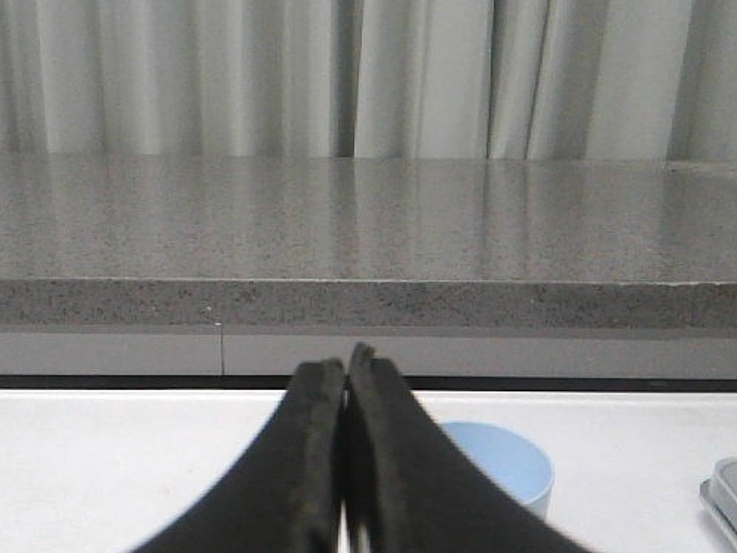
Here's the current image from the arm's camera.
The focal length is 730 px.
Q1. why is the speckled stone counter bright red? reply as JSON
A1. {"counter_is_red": false, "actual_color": "gray"}

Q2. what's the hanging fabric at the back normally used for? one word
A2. Covering

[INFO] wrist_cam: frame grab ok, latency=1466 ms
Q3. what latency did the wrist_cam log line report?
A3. The log line reported a latency of 1466 ms.

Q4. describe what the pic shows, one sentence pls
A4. Dark gripper fingers reach over a white surface with a round light blue object partly behind them and a gray object at the right edge, with a speckled gray stone counter and gray curtains in the background.

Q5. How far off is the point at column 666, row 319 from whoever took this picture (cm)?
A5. 58.7 centimeters

